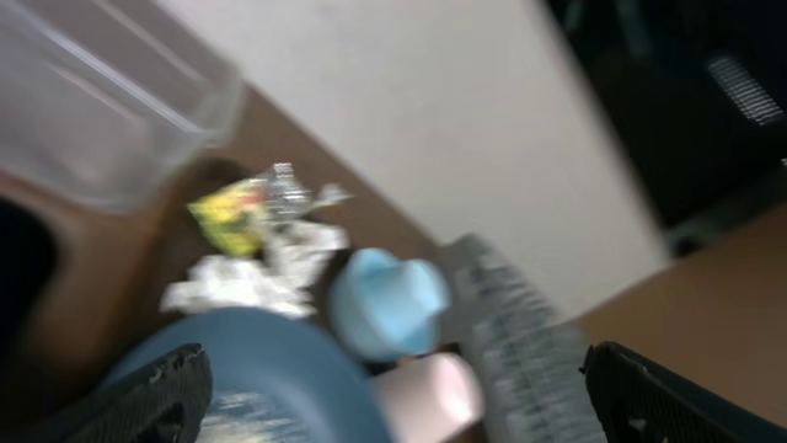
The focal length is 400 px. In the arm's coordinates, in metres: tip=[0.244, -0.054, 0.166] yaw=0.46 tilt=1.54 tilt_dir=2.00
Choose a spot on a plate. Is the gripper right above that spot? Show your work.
Plate: pixel (260, 371)
Where the gripper would land: below the picture
Error right in the picture ~ 0.052 m
Error up in the picture ~ 0.121 m
Picture right, in the arm's axes = (cos(yaw), sin(yaw)) = (cos(0.46), sin(0.46)) = (0.896, 0.444)
Picture up, in the arm's axes = (-sin(yaw), cos(yaw)) = (-0.444, 0.896)
Move = error right * picture right + error up * picture up = 0.052 * (0.896, 0.444) + 0.121 * (-0.444, 0.896) = (-0.007, 0.132) m
New position = tip + move = (0.244, -0.054) + (-0.007, 0.132) = (0.237, 0.078) m
Distance to move = sqrt((-0.007)**2 + 0.132**2) = 0.132 m
Lined up (within 0.02 m)? 0.132 >= 0.02, so no
